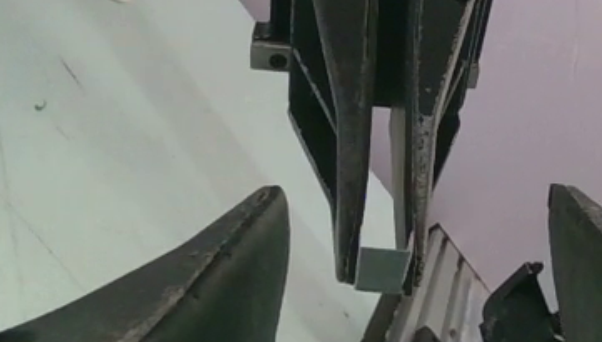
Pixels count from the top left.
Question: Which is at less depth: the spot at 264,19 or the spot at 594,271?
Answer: That's the spot at 594,271.

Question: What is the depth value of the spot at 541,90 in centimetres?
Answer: It's about 73.7 cm away.

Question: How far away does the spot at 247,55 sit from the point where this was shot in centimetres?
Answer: Depth: 69.1 cm.

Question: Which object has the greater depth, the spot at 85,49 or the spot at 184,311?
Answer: Probably the spot at 85,49.

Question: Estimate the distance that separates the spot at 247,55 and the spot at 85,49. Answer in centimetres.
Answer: Best guess: 21.6 cm.

